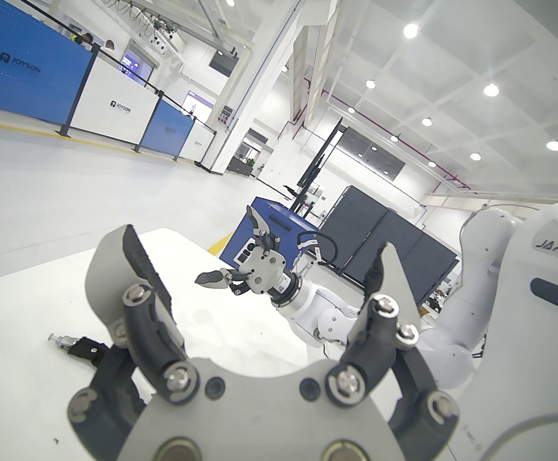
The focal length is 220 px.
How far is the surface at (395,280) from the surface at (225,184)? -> 5.74 metres
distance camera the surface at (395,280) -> 0.10 metres
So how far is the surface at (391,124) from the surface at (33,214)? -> 7.54 metres
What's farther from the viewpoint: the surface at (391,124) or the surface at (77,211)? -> the surface at (391,124)
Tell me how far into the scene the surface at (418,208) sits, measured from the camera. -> 6.96 metres
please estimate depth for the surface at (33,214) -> 1.21 metres
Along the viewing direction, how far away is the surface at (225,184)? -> 5.53 metres
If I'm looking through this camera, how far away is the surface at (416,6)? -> 3.17 metres
